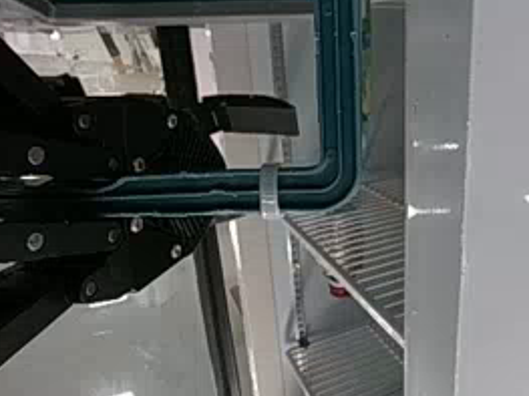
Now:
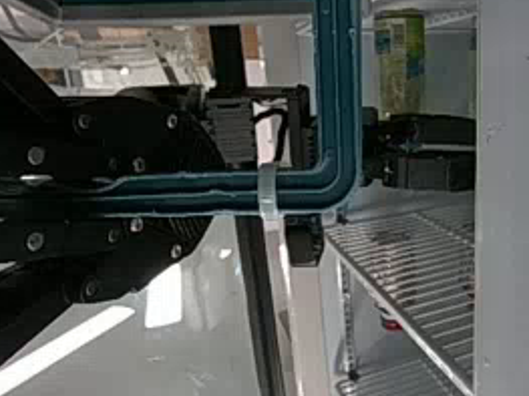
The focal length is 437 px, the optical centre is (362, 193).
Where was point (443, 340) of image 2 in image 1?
[385, 300]
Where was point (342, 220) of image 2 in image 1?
hidden
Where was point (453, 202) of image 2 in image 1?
[397, 174]
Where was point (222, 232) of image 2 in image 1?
hidden
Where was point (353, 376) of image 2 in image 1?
[303, 343]
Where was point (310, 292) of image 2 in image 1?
[260, 263]
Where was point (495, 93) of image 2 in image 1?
[420, 68]
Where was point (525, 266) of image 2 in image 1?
[445, 222]
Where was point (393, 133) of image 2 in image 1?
hidden
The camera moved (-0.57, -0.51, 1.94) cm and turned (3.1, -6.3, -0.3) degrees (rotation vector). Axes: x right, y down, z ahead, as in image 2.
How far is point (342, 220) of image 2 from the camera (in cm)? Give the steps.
Match in image 1: hidden, so can't triangulate
Depth by eye ≈ 68.3 cm
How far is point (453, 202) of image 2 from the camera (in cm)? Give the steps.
Match in image 1: (397, 174)
Lens distortion: small
With the camera's turn undone = (397, 174) rotated by (-3.1, 6.3, 0.3) degrees = (446, 198)
Disparity in x = 446 − 453 = -7 px, too small to triangulate
Depth by eye ≈ 73.1 cm
